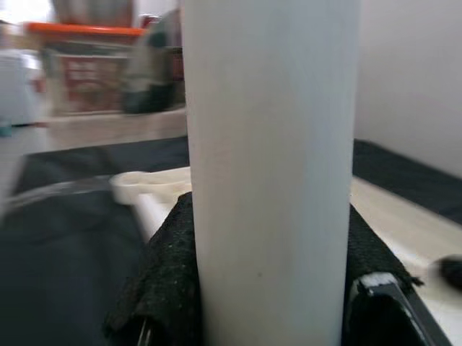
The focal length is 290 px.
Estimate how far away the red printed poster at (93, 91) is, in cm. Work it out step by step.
True span ≈ 17.3 cm
Edge pixels: (93, 55), (93, 112)
Span in the image = 112 - 55 = 57 px
Distance from the camera = focal length · true span / span in the image = 290 · 17.3 / 57 = 88.0 cm
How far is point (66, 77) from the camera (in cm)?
88.3
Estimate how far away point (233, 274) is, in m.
0.056
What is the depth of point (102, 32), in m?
0.878
